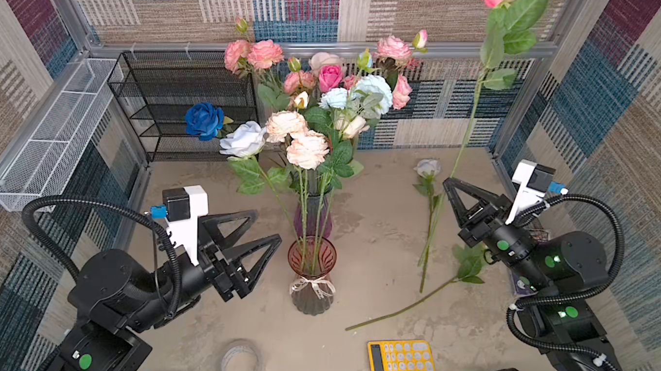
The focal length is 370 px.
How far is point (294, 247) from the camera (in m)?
0.767
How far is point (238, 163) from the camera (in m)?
0.672
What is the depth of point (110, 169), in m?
1.071
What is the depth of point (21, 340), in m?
0.726
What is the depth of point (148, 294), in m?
0.379
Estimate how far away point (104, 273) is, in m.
0.382
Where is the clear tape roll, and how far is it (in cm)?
(235, 346), 80.1 cm
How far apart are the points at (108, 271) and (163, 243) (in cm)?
6.9
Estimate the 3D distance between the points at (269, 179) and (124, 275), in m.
0.354
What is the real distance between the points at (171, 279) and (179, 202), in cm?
9.8
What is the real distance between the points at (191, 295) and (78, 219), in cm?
61.7
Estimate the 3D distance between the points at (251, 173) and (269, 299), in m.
0.393
